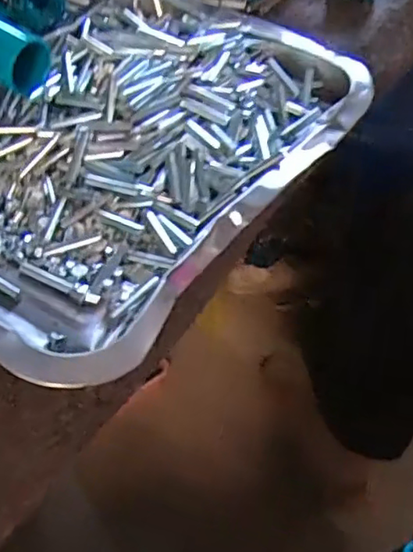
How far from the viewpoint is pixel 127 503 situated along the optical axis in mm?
808

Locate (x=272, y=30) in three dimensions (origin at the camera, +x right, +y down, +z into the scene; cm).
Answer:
(3.9, -14.4, 35.9)

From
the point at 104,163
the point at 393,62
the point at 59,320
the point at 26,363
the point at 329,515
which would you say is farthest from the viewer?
the point at 329,515

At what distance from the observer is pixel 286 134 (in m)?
0.317

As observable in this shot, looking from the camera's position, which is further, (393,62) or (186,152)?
(393,62)

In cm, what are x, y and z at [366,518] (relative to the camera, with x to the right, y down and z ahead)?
(19.8, 30.1, 77.6)

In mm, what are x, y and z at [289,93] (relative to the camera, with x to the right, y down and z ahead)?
(46, -101, 340)

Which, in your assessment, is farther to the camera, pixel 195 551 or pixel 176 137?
pixel 195 551

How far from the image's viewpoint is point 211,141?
0.304m

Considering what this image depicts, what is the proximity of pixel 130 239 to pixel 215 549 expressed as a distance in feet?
2.070

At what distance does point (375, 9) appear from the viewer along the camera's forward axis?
443 mm

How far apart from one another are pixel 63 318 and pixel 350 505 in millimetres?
643

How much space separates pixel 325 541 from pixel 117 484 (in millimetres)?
275

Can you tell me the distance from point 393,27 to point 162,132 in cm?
23.2

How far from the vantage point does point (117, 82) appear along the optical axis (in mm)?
313

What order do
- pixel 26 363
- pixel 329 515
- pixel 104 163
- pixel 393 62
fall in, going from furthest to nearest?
pixel 329 515, pixel 393 62, pixel 104 163, pixel 26 363

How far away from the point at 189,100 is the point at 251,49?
70mm

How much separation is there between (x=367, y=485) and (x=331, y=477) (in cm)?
4.5

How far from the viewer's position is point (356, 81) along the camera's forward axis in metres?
0.336

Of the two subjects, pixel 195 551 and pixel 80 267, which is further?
pixel 195 551

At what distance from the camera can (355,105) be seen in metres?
0.321

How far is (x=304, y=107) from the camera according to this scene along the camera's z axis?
1.102 ft

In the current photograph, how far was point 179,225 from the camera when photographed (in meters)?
0.282
